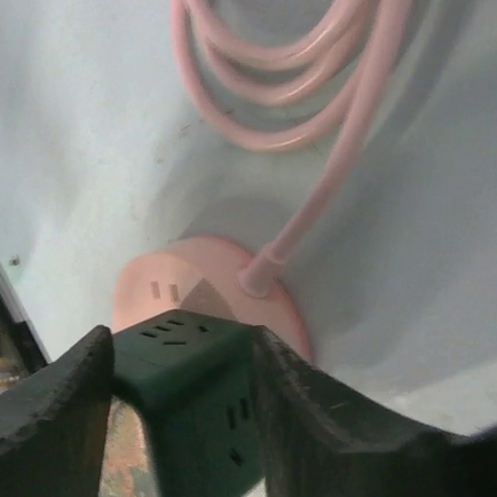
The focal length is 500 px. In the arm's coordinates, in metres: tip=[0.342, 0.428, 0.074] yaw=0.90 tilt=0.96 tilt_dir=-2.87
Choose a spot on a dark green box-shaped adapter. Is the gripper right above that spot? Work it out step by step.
Dark green box-shaped adapter: at (180, 472)
Where the gripper would land: (307, 280)
Offset right in the picture ≈ 0.017 m, ignoring height (the point only appears left of the landing spot because of the viewpoint)
Offset up in the picture ≈ -0.033 m
Picture right, in the arm's axes = (cos(yaw), sin(yaw)) = (cos(0.90), sin(0.90)) = (0.622, 0.783)
Picture up, in the arm's axes = (-sin(yaw), cos(yaw)) = (-0.783, 0.622)
Move = offset right * picture right + offset up * picture up = 0.017 * (0.622, 0.783) + (-0.033) * (-0.783, 0.622) = (0.036, -0.007) m
Goal = tip + move = (0.342, 0.428) + (0.036, -0.007) = (0.378, 0.421) m
Distance to move = sqrt(0.036^2 + (-0.007)^2) = 0.037 m
Lined up (within 0.02 m)? 0.037 >= 0.02, so no
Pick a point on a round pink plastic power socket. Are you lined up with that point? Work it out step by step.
Round pink plastic power socket: at (180, 277)
Where the gripper would land: (307, 280)
Offset right in the picture ≈ -0.040 m
Offset up in the picture ≈ -0.003 m
Picture right, in the arm's axes = (cos(yaw), sin(yaw)) = (cos(0.90), sin(0.90)) = (0.622, 0.783)
Picture up, in the arm's axes = (-sin(yaw), cos(yaw)) = (-0.783, 0.622)
Move = offset right * picture right + offset up * picture up = -0.040 * (0.622, 0.783) + (-0.003) * (-0.783, 0.622) = (-0.023, -0.033) m
Goal = tip + move = (0.342, 0.428) + (-0.023, -0.033) = (0.319, 0.395) m
Distance to move = sqrt((-0.023)^2 + (-0.033)^2) = 0.040 m
Lined up (within 0.02 m)? 0.040 >= 0.02, so no
